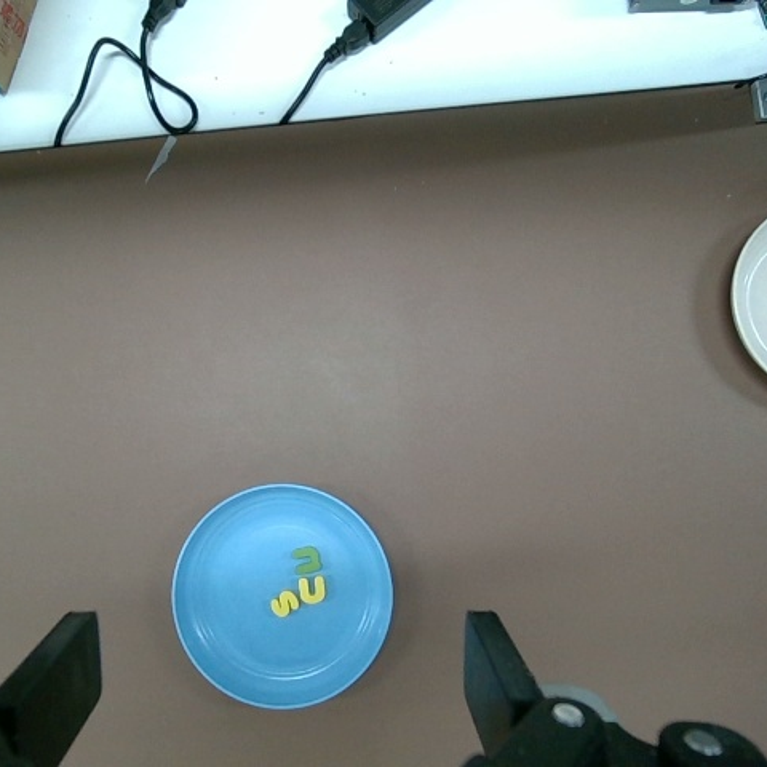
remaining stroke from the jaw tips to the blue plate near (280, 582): 39.7 cm
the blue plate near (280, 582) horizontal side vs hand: Left
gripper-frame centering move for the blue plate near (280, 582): Left by 3.0 cm; down by 15.1 cm
